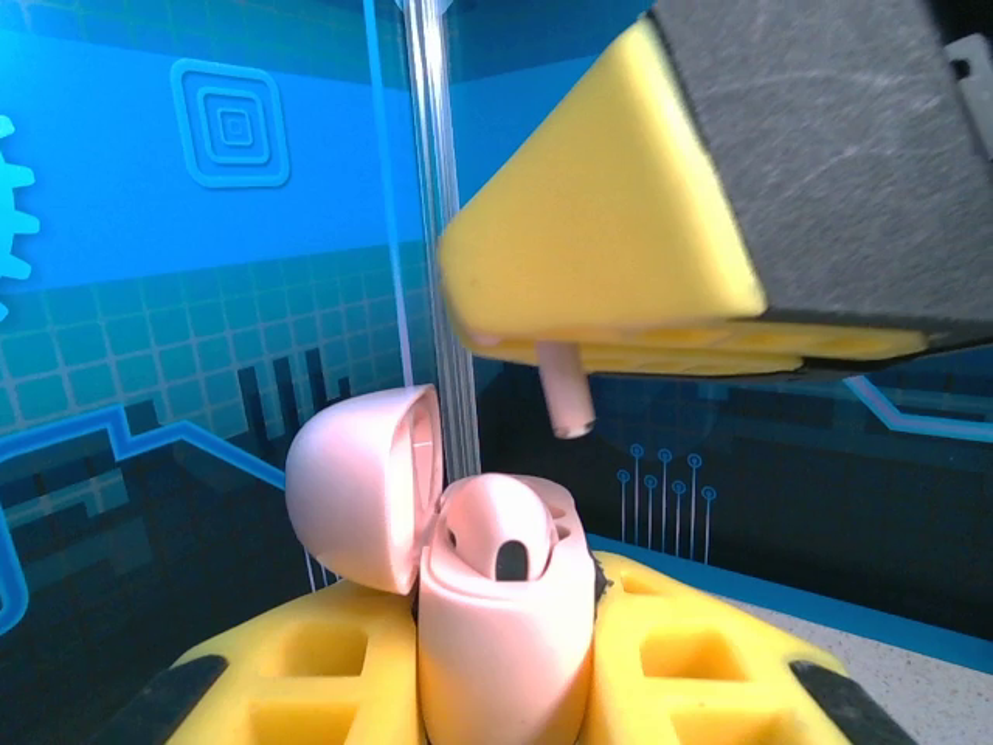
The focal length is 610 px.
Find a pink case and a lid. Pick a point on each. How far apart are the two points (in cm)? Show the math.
Pink case: pixel (505, 658), depth ~ 6.5 cm
Lid: pixel (363, 464), depth ~ 7.4 cm
Difference across the image ~ 2.6 cm
Depth difference = 7.4 - 6.5 = 0.9 cm
Distance = sqrt(difference across the image**2 + depth difference**2) = sqrt(2.6**2 + 0.9**2) = 2.8 cm
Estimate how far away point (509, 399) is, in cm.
86.4
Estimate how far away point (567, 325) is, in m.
0.074
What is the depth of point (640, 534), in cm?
79.5
